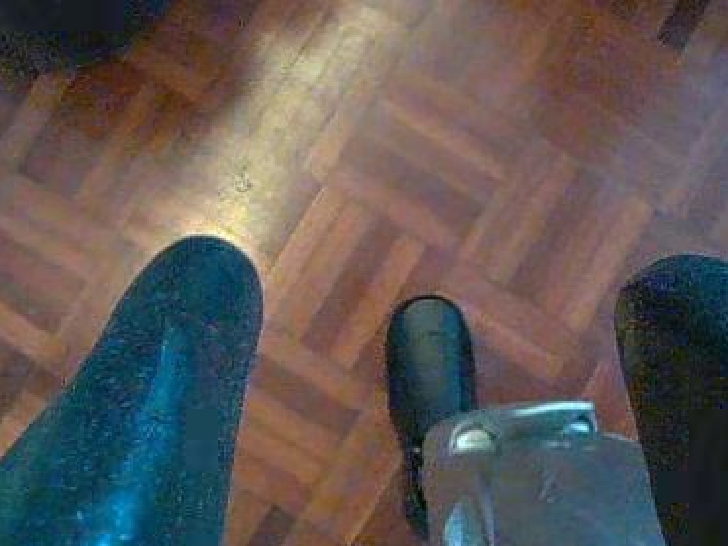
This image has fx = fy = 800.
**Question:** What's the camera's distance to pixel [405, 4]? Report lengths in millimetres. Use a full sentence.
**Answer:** The range from the camera to pixel [405, 4] is 657 millimetres.

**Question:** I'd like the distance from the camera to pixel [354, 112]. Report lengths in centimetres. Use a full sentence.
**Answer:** Seen from the camera, pixel [354, 112] lies at a depth of 65.6 centimetres.

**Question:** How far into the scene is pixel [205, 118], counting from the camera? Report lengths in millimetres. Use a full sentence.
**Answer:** Pixel [205, 118] has a depth from the camera of 655 millimetres.

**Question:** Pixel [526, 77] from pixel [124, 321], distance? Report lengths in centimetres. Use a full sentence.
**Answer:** Measured point to point, pixel [526, 77] and pixel [124, 321] are 62.5 centimetres apart.

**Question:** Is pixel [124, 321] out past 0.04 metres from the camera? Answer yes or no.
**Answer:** yes

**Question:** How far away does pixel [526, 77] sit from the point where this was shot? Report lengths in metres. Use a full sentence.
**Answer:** Along the camera's viewing axis, pixel [526, 77] is 0.656 metres out.

